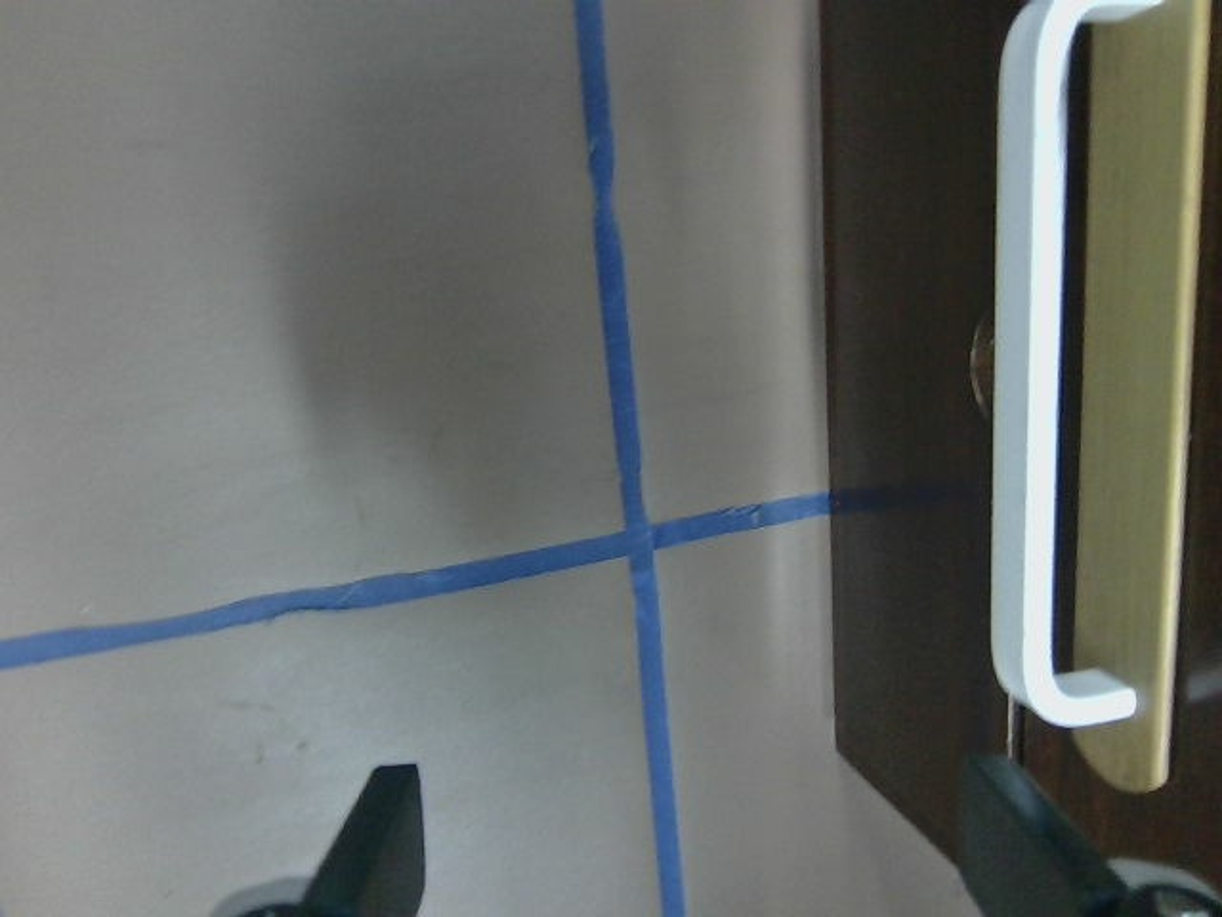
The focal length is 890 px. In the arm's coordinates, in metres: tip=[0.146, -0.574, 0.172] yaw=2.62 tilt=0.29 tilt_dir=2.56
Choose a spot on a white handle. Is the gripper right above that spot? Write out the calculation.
White handle: at (1072, 698)
Spot straight below the gripper: (515, 556)
Offset right in the image: about 0.106 m
Offset up in the image: about -0.006 m
Image right, in the arm's axes = (cos(yaw), sin(yaw)) = (cos(2.62), sin(2.62)) = (-0.867, 0.498)
Image up, in the arm's axes = (-sin(yaw), cos(yaw)) = (-0.498, -0.867)
Move = offset right * image right + offset up * image up = 0.106 * (-0.867, 0.498) + (-0.006) * (-0.498, -0.867) = (-0.089, 0.058) m
New position = tip + move = (0.146, -0.574) + (-0.089, 0.058) = (0.057, -0.516) m
Length of the move = sqrt((-0.089)^2 + 0.058^2) = 0.106 m
Lined up (within 0.02 m)? 0.106 >= 0.02, so no
